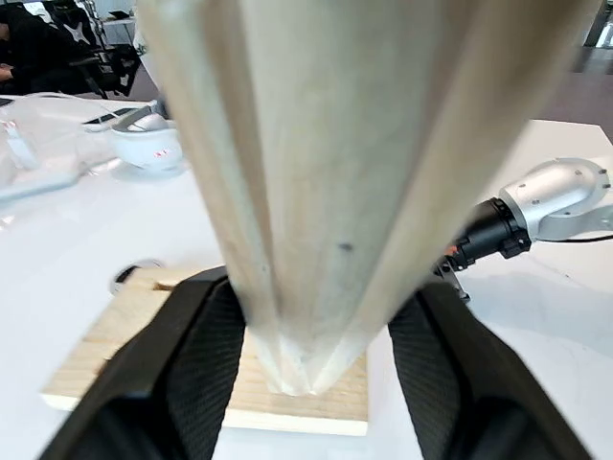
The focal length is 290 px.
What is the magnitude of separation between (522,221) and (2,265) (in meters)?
0.597

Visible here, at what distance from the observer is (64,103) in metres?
0.958

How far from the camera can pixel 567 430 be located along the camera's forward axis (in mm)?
45

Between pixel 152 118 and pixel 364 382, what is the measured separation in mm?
663

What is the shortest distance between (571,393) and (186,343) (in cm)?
30.1

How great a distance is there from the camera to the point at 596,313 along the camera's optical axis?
278 mm

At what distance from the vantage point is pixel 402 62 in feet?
0.112

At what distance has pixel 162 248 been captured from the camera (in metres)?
0.378

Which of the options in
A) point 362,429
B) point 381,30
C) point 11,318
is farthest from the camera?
point 11,318

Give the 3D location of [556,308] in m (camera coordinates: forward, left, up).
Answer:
(0.286, -0.241, -0.056)

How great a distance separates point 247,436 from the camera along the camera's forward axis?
215mm

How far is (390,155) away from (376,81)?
0.010 metres

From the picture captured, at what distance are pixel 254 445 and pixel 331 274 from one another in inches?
8.15

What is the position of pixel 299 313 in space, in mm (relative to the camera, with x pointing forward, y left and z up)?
(75, 4, -16)

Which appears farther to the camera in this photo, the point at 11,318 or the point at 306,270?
the point at 11,318

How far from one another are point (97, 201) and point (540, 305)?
626 millimetres

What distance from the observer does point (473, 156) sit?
0.044 metres

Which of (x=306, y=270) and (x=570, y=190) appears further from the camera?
(x=570, y=190)

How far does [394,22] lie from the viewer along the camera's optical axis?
1.24 inches

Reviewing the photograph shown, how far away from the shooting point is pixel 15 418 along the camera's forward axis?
0.758 ft

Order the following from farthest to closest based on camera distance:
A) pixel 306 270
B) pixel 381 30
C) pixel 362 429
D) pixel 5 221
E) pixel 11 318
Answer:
pixel 5 221, pixel 11 318, pixel 362 429, pixel 306 270, pixel 381 30

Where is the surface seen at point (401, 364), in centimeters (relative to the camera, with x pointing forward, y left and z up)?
(7.6, -2.3, -3.0)

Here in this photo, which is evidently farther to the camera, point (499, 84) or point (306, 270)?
point (306, 270)
